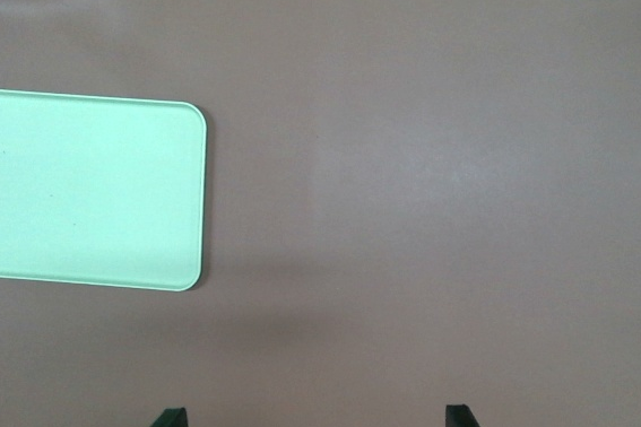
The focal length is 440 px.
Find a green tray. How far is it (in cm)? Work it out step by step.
Location: (93, 179)
Endpoints: (84, 283), (97, 97)
Apparent span = √((97 − 84)² + (283 − 97)²) = 186 px
Physical span ≈ 26.7 cm
Distance = focal length × physical span / apparent span = 440 × 26.7 / 186 = 63.2 cm
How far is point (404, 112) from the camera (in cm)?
60.1
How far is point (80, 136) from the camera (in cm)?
61.6
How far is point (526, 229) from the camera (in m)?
0.613
